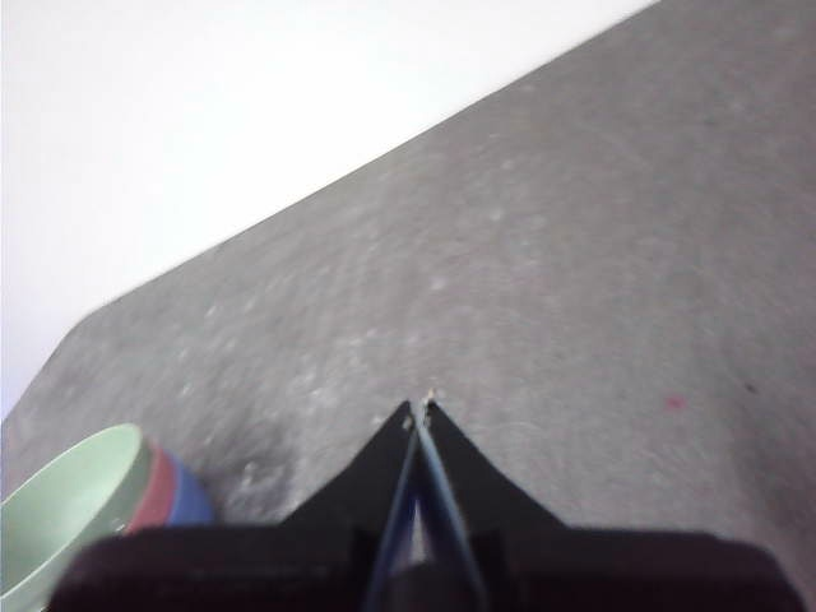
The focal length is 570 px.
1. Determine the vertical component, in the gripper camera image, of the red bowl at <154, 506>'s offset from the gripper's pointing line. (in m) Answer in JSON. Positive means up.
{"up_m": -0.176}
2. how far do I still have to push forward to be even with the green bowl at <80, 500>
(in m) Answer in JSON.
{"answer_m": 0.248}
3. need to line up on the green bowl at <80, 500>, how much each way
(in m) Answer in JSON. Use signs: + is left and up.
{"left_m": 0.261, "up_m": -0.232}
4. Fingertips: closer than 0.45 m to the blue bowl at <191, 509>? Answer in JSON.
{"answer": true}
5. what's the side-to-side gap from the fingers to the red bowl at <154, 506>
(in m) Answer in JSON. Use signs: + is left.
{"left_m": 0.164}
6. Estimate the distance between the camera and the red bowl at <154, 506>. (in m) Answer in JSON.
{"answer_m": 0.361}
